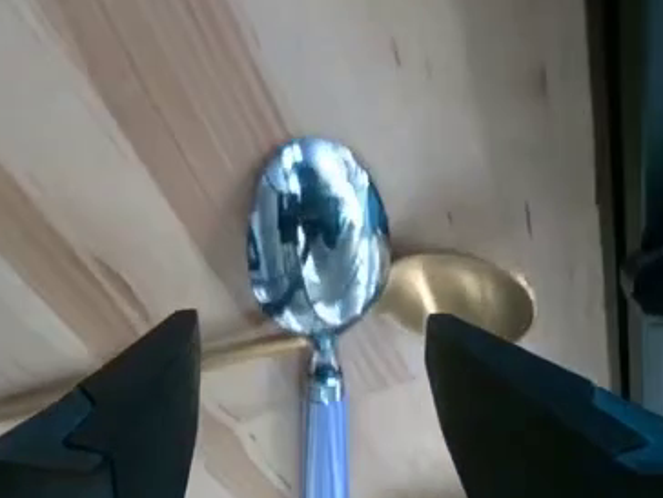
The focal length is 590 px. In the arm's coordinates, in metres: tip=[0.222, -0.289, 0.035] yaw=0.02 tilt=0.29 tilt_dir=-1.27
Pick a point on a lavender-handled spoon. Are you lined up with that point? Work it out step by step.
Lavender-handled spoon: pixel (316, 261)
Where the gripper would land: (306, 219)
Offset right in the picture ≈ 0.003 m
Offset up in the picture ≈ -0.011 m
Picture right, in the arm's axes = (cos(yaw), sin(yaw)) = (cos(0.02), sin(0.02)) = (1.000, 0.020)
Picture up, in the arm's axes = (-sin(yaw), cos(yaw)) = (-0.020, 1.000)
Move = offset right · picture right + offset up · picture up = 0.003 · (1.000, 0.020) + (-0.011) · (-0.020, 1.000) = (0.003, -0.011) m
Goal = tip + move = (0.222, -0.289) + (0.003, -0.011) = (0.225, -0.300) m
Length of the move = √(0.003² + (-0.011)²) = 0.011 m
Lined up (within 0.02 m)? 0.011 < 0.02, so yes
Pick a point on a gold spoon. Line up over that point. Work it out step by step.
Gold spoon: pixel (461, 292)
Where the gripper would land: (306, 219)
Offset right in the picture ≈ 0.042 m
Offset up in the picture ≈ -0.026 m
Picture right, in the arm's axes = (cos(yaw), sin(yaw)) = (cos(0.02), sin(0.02)) = (1.000, 0.020)
Picture up, in the arm's axes = (-sin(yaw), cos(yaw)) = (-0.020, 1.000)
Move = offset right · picture right + offset up · picture up = 0.042 · (1.000, 0.020) + (-0.026) · (-0.020, 1.000) = (0.043, -0.025) m
Goal = tip + move = (0.222, -0.289) + (0.043, -0.025) = (0.265, -0.314) m
Length of the move = √(0.043² + (-0.025)²) = 0.050 m
Lined up before the move (within 0.02 m)? 0.050 ≥ 0.02, so no
